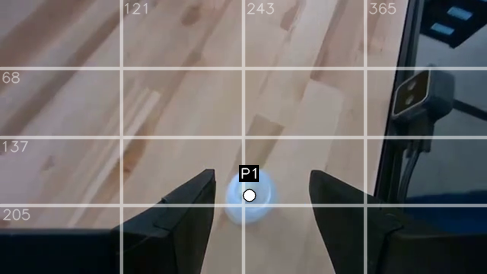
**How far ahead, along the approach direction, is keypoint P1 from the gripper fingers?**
4.0cm

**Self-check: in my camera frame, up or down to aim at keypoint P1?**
Down

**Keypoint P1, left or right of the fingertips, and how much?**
0.8cm to the left

